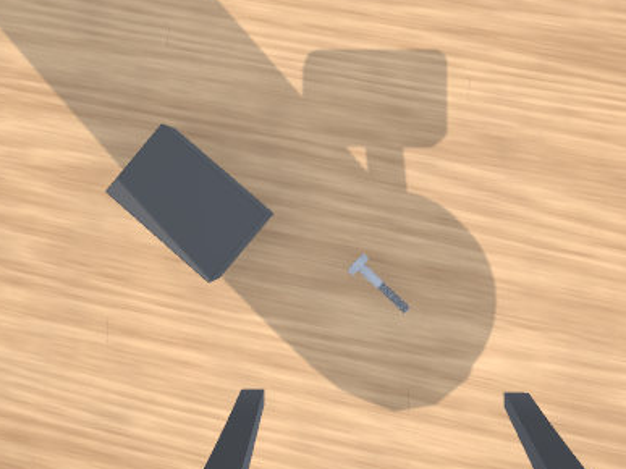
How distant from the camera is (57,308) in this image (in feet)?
1.443

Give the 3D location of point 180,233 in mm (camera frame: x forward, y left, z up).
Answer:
(400, 80, 1)

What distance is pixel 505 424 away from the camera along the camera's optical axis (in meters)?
0.414

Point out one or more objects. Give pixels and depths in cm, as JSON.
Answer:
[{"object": "bolt", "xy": [377, 282], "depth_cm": 40.8}, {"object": "box", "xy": [190, 202], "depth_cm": 39.8}]

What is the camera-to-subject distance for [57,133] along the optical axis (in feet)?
1.428

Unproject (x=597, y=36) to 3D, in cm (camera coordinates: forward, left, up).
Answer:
(39.9, -17.5, 12.2)

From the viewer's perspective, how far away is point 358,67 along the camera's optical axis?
41.4cm

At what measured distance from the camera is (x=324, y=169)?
41.9 cm

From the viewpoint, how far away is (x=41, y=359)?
0.442 metres

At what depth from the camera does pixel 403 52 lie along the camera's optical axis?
41.1 cm

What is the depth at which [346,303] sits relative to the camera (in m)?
0.421
